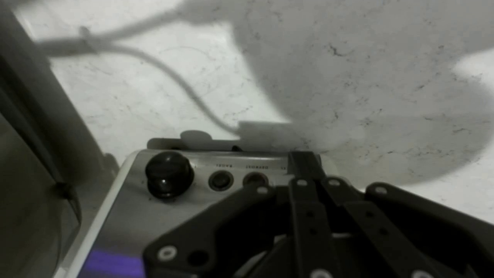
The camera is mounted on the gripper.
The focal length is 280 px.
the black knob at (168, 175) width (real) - 3 centimetres
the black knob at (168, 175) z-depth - 17 centimetres
